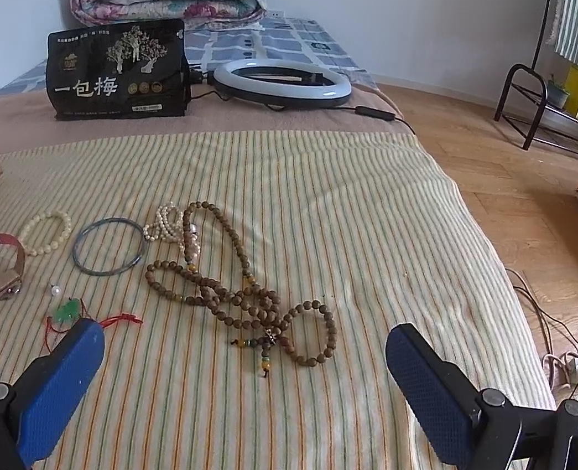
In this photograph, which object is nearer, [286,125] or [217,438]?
[217,438]

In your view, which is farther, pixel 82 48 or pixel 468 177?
pixel 468 177

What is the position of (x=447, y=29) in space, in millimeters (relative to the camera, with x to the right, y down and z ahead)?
(915, -1096, 1478)

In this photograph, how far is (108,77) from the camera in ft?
1.395

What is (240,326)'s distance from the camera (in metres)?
0.232

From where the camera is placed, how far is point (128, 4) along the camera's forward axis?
90.9 cm

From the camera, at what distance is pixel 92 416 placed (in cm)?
17.2

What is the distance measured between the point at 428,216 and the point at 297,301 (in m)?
0.190

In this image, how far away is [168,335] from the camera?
0.228 metres

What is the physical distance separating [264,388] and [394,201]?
245mm

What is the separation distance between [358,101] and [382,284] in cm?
41.7

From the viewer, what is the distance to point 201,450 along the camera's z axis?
17.2cm

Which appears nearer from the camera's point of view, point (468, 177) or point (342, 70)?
point (342, 70)

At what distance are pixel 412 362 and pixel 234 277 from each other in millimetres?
200

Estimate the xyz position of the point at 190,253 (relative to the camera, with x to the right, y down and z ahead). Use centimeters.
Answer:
(-8.2, 1.6, 27.5)

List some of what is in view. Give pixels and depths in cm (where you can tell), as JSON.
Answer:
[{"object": "brown bead string", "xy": [239, 286]}, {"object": "striped towel", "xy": [295, 192], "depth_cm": 35.8}]

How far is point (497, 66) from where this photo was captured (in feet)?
5.276

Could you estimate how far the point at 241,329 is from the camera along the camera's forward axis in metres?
0.241
